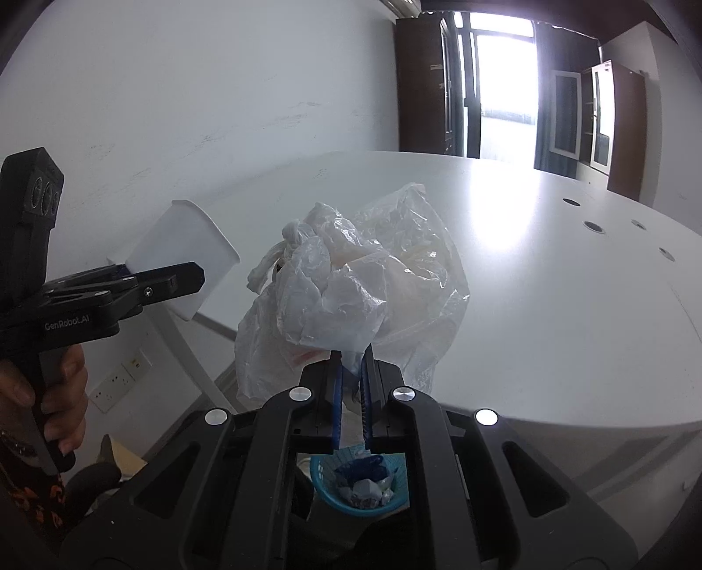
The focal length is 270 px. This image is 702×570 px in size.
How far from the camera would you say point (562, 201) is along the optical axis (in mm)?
547

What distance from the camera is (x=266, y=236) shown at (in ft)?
1.450

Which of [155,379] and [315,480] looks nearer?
[315,480]

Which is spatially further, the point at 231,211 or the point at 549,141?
the point at 549,141

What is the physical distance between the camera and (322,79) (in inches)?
45.71

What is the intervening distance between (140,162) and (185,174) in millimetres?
174

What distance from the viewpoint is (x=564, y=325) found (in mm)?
215

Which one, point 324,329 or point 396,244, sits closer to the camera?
point 324,329

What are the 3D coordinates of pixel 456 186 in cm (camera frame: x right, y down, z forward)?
(27.4, -23.7, 63.4)

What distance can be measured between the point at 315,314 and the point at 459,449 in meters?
0.077

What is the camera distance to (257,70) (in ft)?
2.598

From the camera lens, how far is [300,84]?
1031 millimetres

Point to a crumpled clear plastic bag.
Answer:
[351, 285]

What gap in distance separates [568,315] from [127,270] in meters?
0.411

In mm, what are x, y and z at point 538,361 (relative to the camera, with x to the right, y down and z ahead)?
(167, 76, 187)

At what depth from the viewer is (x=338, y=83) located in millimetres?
1298

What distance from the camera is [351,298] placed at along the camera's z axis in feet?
0.369

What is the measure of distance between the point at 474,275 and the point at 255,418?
0.299m
